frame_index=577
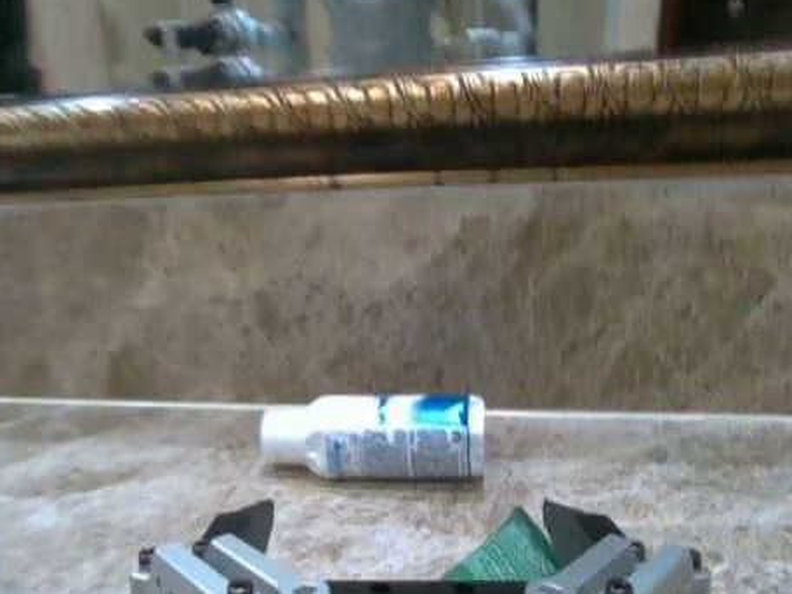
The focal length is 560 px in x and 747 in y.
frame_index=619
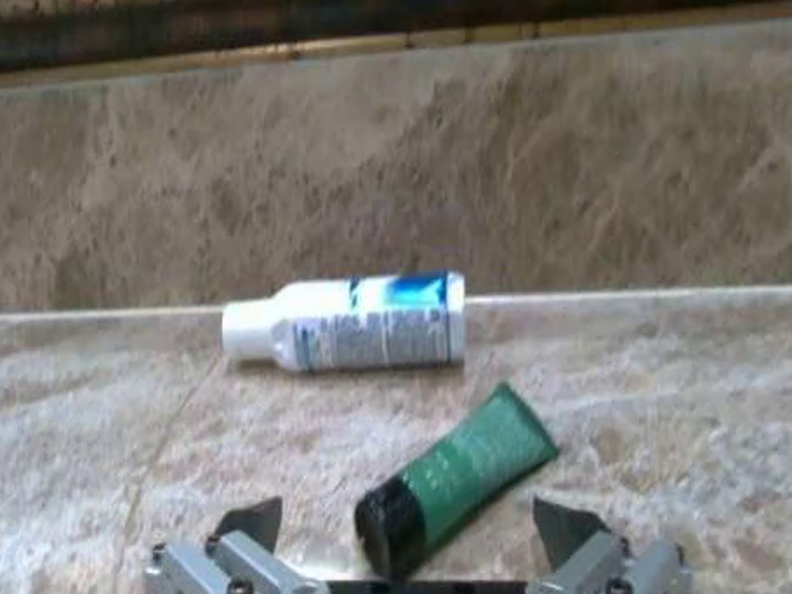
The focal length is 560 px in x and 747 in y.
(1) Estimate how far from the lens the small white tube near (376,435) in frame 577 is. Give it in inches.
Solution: 13.4
